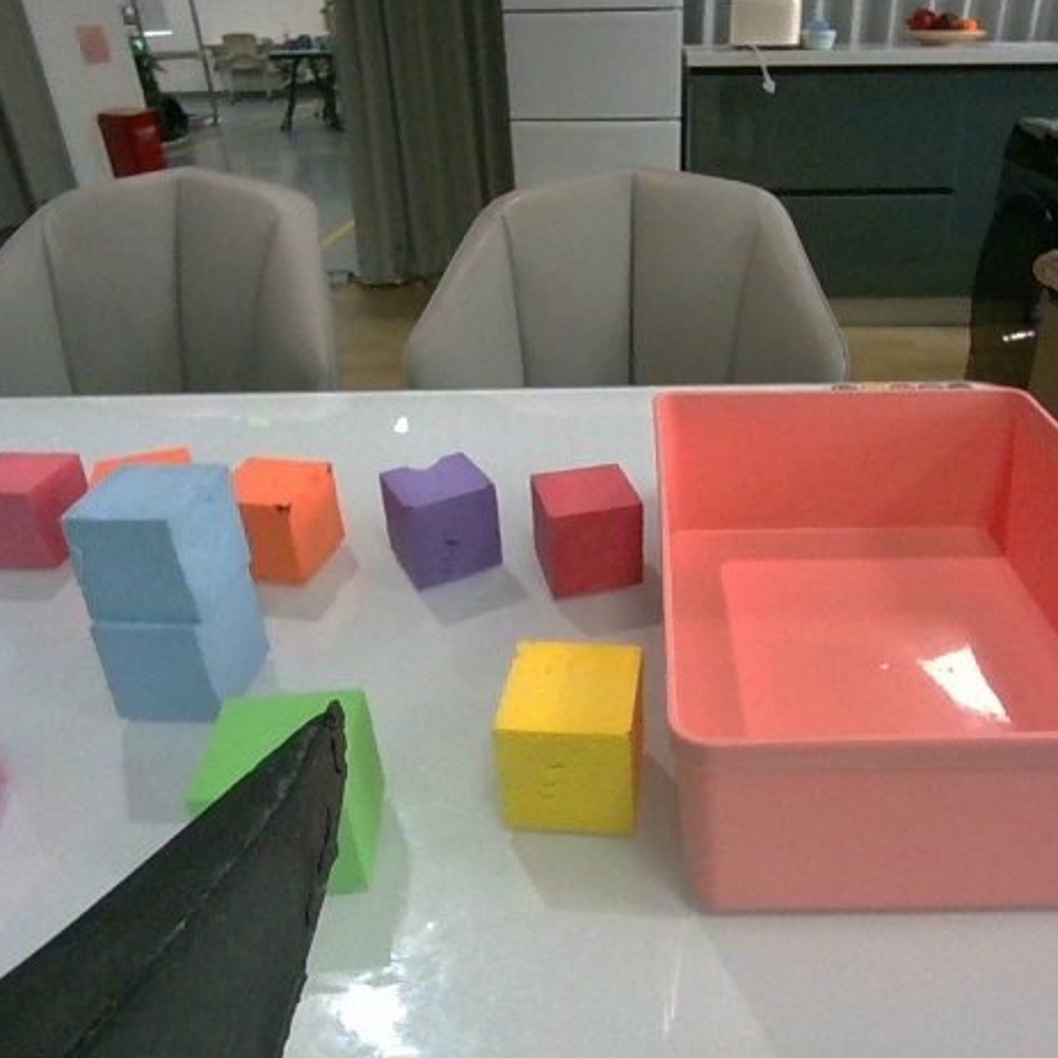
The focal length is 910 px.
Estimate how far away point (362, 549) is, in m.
0.638
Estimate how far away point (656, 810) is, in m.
0.432
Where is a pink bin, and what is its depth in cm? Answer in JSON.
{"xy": [917, 595], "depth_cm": 57.4}
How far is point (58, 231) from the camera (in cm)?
103.7
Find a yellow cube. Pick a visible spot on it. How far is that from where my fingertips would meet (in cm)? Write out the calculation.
Where the fingertips would meet: at (682, 724), depth ~ 10.0 cm
Yellow cube: at (567, 727), depth ~ 38.7 cm
Forward = object depth - fingertip depth = 38.7 - 10.0 = 28.7 cm
Right of the fingertips ~ -2.6 cm
Down from the fingertips ~ 6.6 cm
Straight-line distance = sqrt(forward**2 + right**2 + down**2) = sqrt(28.7**2 + (-2.6)**2 + 6.6**2) = 29.6 cm
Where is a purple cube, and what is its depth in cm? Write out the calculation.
Pixel: (444, 503)
Edge pixels: (430, 467), (458, 576)
Size in pixels = sqrt((458 - 430)**2 + (576 - 467)**2) = 113 px
True size ~ 7.3 cm
Distance = focal length * true size / size in pixels = 910 * 7.3 / 113 = 58.8 cm
